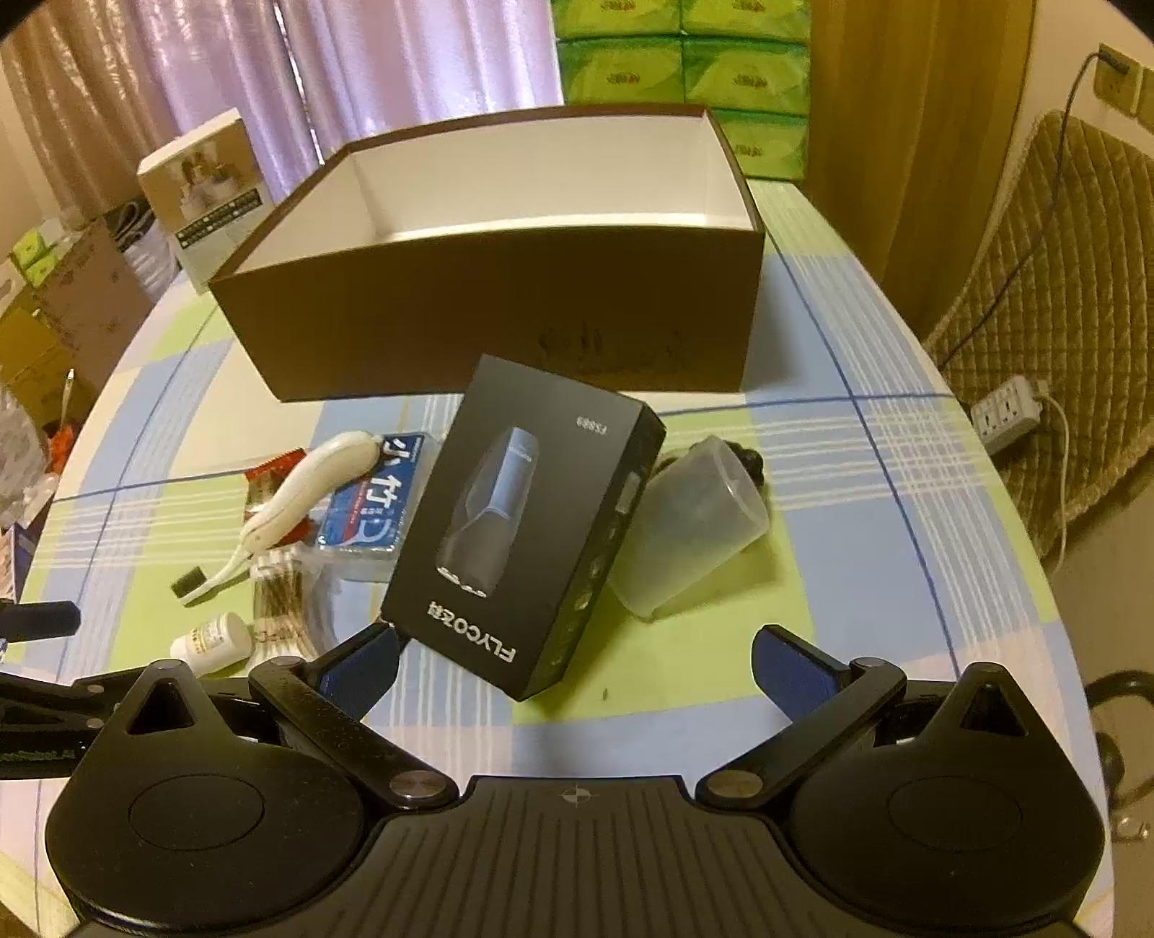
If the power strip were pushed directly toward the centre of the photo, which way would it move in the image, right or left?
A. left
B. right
A
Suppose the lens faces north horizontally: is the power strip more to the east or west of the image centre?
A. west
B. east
B
